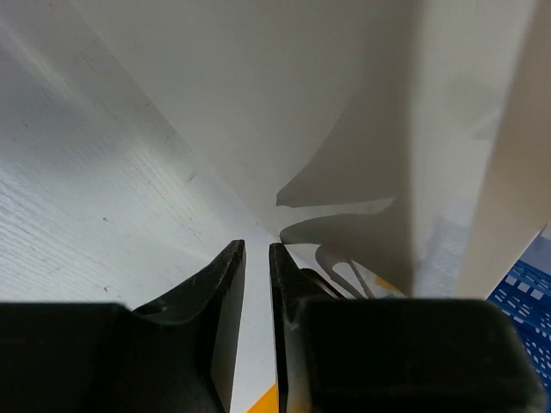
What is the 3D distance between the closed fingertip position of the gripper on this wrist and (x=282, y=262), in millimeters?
39

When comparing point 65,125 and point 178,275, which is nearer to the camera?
point 65,125

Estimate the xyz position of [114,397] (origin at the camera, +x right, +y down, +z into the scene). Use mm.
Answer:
(-16, 20, 36)

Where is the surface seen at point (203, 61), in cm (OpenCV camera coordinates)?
(-3.3, -7.5, 17.0)

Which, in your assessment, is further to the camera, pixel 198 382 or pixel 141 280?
pixel 141 280

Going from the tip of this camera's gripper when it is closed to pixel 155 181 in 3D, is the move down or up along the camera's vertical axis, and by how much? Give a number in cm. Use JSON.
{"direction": "up", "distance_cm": 3.2}

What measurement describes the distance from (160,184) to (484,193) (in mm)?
198

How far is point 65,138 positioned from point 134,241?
0.231 ft

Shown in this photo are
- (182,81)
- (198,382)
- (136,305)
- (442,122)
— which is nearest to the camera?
(198,382)

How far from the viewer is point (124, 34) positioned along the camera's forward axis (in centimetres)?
13.9

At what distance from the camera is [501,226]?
0.216m

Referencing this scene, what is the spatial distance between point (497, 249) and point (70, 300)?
0.857 feet

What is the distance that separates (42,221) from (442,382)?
0.171m

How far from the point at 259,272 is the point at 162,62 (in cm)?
19.4

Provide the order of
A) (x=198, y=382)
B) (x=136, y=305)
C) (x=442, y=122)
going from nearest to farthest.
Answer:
(x=198, y=382), (x=442, y=122), (x=136, y=305)

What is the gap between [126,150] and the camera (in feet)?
0.537

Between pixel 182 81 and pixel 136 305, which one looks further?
pixel 136 305

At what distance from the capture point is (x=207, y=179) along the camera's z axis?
0.208 m

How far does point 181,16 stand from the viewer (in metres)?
0.151

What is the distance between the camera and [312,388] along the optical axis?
0.102ft

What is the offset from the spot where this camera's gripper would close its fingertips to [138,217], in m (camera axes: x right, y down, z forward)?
(-0.067, -0.013, 0.037)

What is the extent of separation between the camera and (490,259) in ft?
0.723

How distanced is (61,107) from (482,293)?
0.258m

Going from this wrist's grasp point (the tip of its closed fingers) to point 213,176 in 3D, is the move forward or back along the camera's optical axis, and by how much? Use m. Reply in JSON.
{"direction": "forward", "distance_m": 0.060}

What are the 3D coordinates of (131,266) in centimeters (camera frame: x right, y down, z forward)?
(-8.2, 3.3, 20.0)

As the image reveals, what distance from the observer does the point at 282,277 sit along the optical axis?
0.324ft

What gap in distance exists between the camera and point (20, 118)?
0.422ft
